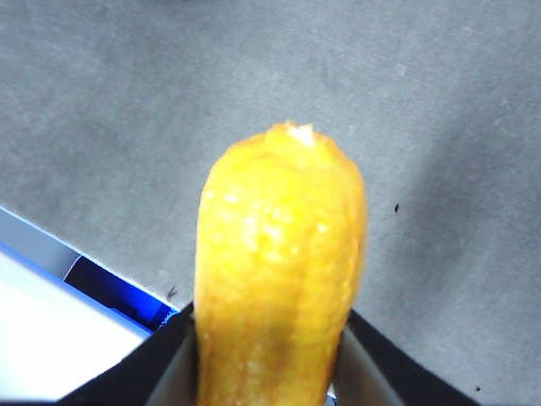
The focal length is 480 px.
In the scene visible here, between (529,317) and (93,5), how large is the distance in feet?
1.224

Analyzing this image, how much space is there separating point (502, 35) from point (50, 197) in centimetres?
33.3

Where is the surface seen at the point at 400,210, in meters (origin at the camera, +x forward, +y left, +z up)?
(0.322, -0.087, -0.005)

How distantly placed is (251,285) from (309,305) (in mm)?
13

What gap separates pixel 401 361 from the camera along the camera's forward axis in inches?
3.78

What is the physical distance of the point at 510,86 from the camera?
1.075ft

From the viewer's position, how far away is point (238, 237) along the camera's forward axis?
98mm

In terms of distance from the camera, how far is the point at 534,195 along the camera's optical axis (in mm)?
315

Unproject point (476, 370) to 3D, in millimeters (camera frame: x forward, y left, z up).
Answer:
(303, -132, -107)

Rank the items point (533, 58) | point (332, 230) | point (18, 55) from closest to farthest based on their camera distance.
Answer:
point (332, 230) → point (533, 58) → point (18, 55)

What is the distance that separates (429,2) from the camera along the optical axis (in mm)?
342

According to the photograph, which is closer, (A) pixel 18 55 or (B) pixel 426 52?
(B) pixel 426 52

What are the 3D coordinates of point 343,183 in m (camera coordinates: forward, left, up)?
(0.105, -0.016, 0.004)

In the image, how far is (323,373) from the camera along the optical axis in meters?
0.110

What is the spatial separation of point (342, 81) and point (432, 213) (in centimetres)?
11.0

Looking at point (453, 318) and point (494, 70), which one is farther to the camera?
point (494, 70)

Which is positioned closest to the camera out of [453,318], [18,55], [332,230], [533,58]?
[332,230]

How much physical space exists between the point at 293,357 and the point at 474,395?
9.88 inches

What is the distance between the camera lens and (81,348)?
1.064ft

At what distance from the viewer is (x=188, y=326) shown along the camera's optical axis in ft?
0.360

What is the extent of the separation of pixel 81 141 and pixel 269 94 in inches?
5.47

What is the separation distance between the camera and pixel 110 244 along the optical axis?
13.17 inches

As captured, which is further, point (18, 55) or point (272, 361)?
point (18, 55)
